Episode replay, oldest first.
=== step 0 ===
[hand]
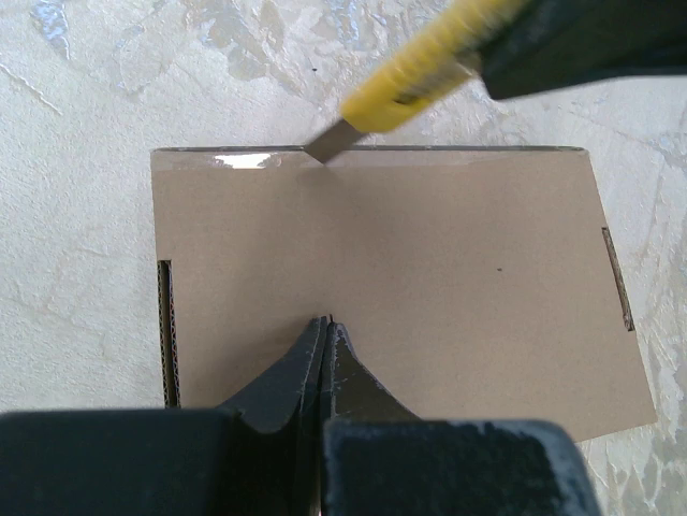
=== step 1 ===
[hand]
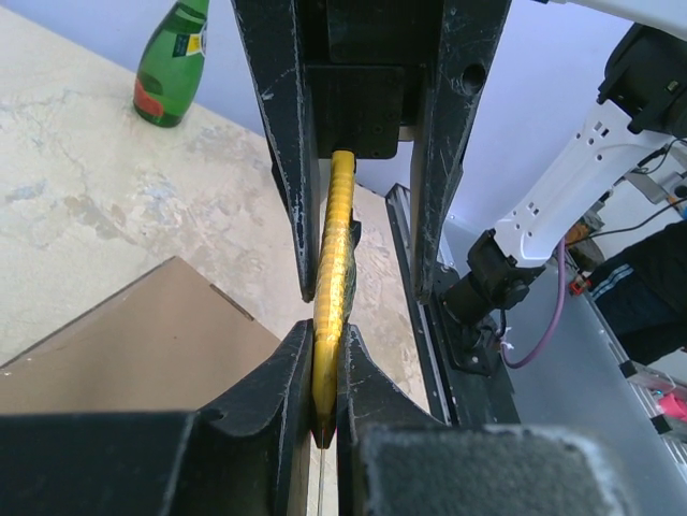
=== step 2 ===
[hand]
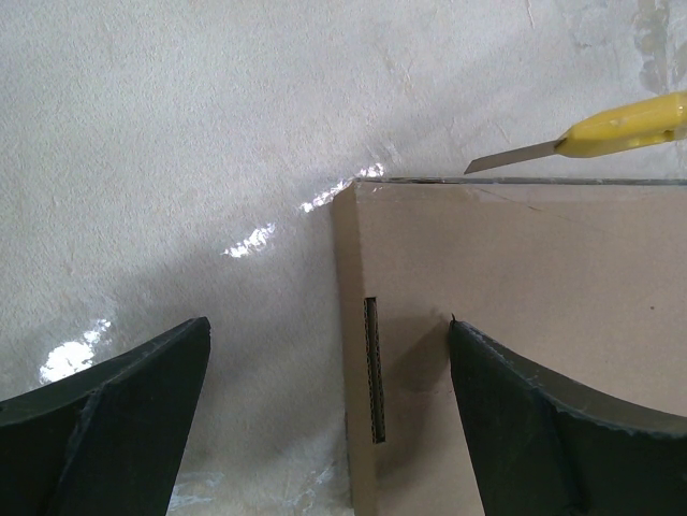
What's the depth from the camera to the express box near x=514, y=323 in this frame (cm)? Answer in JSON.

{"value_cm": 16.0}

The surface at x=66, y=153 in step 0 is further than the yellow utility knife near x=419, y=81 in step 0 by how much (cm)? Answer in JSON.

{"value_cm": 6.4}

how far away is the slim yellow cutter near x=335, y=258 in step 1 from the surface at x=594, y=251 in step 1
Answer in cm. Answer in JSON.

{"value_cm": 169.3}

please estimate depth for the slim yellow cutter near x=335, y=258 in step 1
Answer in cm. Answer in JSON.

{"value_cm": 14.5}

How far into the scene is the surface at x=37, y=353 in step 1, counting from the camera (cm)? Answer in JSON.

{"value_cm": 26.3}

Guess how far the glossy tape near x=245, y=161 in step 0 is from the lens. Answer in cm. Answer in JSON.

{"value_cm": 16.0}

